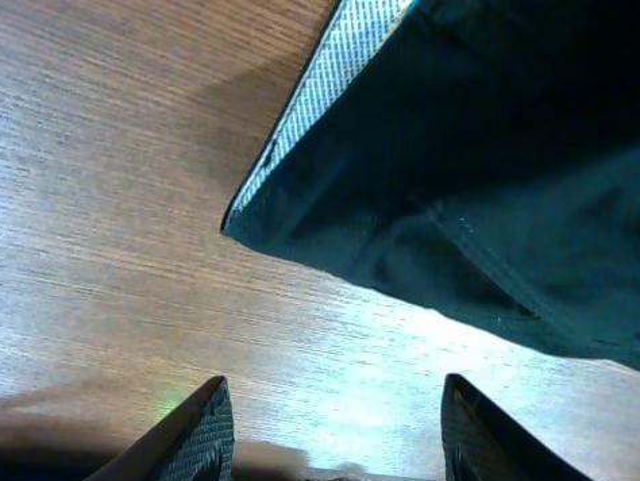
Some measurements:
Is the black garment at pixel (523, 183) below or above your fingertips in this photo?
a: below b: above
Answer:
b
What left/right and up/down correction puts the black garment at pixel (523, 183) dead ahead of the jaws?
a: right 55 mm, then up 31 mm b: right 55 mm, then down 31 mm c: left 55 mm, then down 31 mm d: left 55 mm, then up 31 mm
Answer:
a
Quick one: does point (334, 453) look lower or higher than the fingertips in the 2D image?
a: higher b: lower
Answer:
b
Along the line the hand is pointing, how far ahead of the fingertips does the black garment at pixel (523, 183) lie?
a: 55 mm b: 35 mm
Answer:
a
